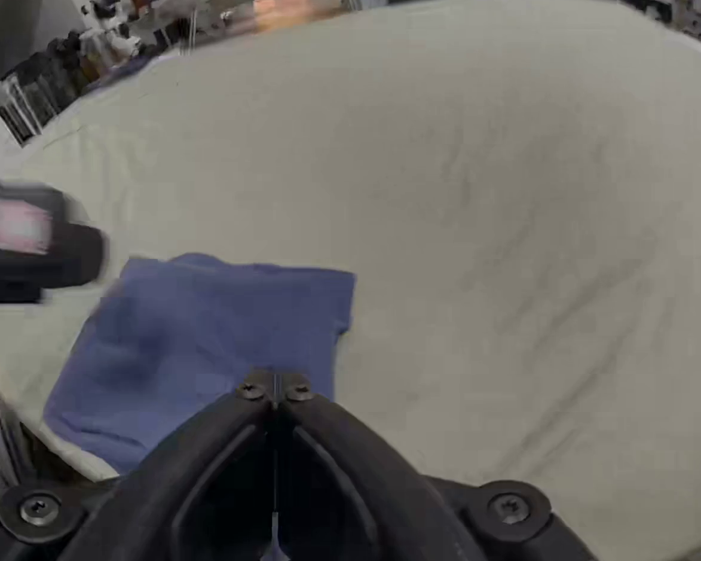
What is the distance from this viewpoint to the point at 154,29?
3728 millimetres

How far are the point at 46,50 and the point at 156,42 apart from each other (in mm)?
1878

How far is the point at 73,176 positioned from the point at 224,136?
0.332m

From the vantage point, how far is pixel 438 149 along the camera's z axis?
326 mm

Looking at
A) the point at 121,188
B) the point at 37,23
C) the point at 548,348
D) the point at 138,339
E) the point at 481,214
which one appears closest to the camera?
the point at 548,348

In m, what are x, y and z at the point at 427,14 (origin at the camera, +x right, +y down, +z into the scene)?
(0.230, -0.630, 0.655)

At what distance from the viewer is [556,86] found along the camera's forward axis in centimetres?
36.6

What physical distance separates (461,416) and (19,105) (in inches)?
192.35

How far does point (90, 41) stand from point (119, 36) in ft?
4.638

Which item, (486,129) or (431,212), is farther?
(486,129)

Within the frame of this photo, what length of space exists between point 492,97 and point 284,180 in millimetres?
285

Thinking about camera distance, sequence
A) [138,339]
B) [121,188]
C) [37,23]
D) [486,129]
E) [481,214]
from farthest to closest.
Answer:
[37,23]
[121,188]
[486,129]
[481,214]
[138,339]

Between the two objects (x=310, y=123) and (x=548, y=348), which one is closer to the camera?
(x=548, y=348)

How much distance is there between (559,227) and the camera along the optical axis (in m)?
0.246

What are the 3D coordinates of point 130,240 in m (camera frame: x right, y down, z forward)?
(-0.244, -0.039, 0.323)

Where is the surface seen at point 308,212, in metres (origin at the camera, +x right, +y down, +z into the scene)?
(-0.038, -0.062, 0.304)

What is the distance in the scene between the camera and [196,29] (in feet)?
11.912

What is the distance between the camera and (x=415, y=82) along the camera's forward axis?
42.5 centimetres

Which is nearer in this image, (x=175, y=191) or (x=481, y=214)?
(x=481, y=214)

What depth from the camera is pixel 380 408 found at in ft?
0.655

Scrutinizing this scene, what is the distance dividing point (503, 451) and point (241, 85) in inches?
25.77

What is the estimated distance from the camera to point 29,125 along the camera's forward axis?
247.9cm

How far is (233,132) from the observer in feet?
1.390
